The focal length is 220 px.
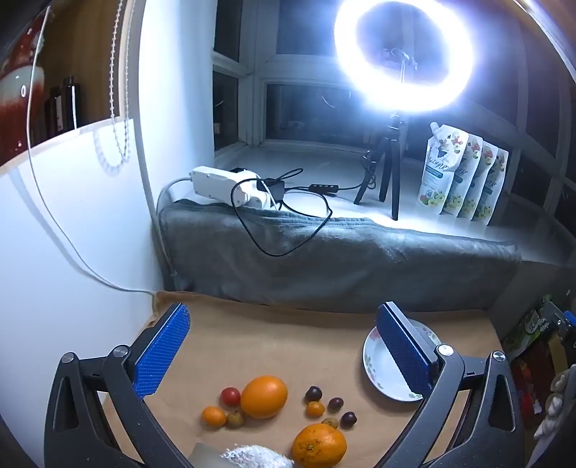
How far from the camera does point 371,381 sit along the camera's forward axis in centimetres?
31.1

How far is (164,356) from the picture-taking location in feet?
0.255

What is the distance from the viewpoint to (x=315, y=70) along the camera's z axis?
0.760 meters

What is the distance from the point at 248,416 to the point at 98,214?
1.258 feet

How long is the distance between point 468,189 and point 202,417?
0.756 m

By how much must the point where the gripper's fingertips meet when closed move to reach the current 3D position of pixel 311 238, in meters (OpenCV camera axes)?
(0.045, -0.036, 0.224)

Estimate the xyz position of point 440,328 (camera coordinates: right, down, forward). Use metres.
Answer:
(0.356, 0.202, 0.381)

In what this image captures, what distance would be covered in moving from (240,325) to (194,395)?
170 mm

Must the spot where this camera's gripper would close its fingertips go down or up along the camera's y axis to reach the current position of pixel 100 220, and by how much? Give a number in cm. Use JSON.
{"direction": "up", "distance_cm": 6.3}

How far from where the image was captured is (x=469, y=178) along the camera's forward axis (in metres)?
0.392

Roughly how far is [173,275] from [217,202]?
0.184 metres

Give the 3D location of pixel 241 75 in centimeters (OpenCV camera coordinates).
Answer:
(-17.6, -68.5, 73.4)

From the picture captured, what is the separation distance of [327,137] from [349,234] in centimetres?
82.1

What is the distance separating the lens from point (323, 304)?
39.9 centimetres

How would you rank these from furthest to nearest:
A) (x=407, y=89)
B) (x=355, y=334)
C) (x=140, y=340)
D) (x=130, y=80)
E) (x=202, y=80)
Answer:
(x=202, y=80) → (x=355, y=334) → (x=407, y=89) → (x=130, y=80) → (x=140, y=340)

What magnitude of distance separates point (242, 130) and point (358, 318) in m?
0.893

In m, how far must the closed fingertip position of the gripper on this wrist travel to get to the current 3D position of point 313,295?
0.270

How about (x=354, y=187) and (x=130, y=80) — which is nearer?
(x=130, y=80)

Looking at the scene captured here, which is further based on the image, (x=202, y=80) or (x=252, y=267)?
(x=202, y=80)

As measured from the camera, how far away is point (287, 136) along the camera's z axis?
40.12 inches

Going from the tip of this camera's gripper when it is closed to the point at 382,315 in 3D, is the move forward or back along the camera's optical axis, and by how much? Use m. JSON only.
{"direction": "back", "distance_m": 0.030}

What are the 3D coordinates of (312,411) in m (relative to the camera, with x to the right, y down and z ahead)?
(0.044, 0.263, 0.263)

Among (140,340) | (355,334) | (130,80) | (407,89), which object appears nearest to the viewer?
(140,340)

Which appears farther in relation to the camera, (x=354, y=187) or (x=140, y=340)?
(x=354, y=187)

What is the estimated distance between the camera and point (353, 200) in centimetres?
48.0

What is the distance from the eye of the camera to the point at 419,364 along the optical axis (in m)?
0.062

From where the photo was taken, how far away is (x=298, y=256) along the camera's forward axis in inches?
14.41
